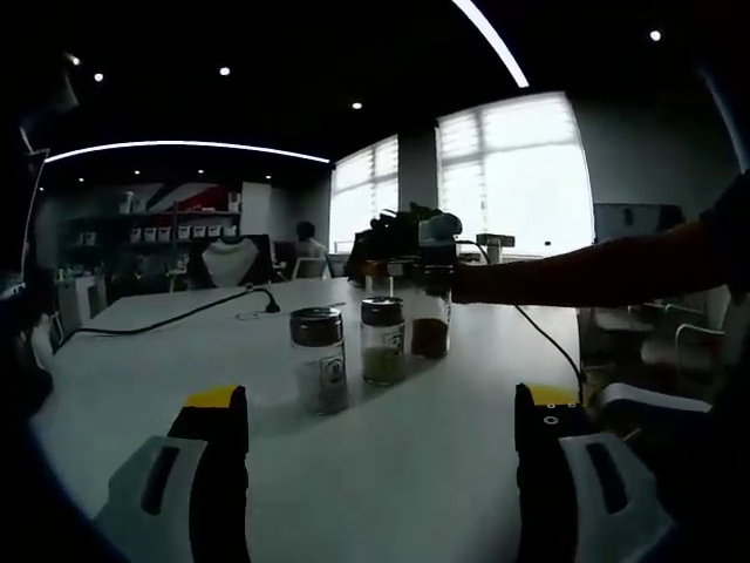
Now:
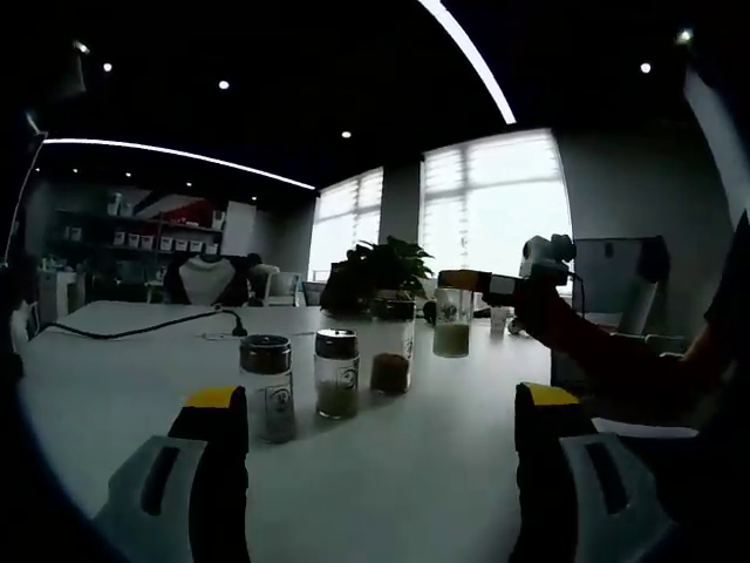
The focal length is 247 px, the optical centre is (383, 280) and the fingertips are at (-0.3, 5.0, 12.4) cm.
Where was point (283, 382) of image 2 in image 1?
[336, 353]
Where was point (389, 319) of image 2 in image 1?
[427, 284]
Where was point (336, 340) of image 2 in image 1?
[382, 308]
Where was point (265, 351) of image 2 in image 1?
[317, 323]
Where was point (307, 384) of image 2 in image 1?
[353, 353]
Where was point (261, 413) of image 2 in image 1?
[315, 386]
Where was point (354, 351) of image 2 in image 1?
[400, 317]
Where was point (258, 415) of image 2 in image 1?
[310, 389]
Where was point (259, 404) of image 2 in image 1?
[312, 376]
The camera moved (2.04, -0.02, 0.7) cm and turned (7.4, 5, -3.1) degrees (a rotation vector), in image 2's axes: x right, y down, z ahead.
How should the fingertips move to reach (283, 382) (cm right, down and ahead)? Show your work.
Same point in image 1: (336, 353)
Lens distortion: too large to triangulate
Depth ≈ 17.0 cm
Right of the camera ≈ -7.9 cm
Down from the camera ≈ 8.0 cm
From the fingertips = (right, down, depth) − fingertips = (-7.9, 8.0, 17.0) − (-0.3, 5.0, 12.4) = (-7.6, 3.0, 4.6) cm
Would the fingertips close on that exact spot? no
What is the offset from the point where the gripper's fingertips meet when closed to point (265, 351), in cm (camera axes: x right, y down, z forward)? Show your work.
Same point in image 1: (317, 323)
Lens distortion: too large to triangulate
Depth ≈ 16.4 cm
Right of the camera ≈ -8.8 cm
Down from the camera ≈ 5.3 cm
From the fingertips = (right, down, depth) − fingertips = (-8.8, 5.3, 16.4) − (-0.3, 5.0, 12.4) = (-8.5, 0.3, 4.0) cm
Would the fingertips close on that exact spot? no
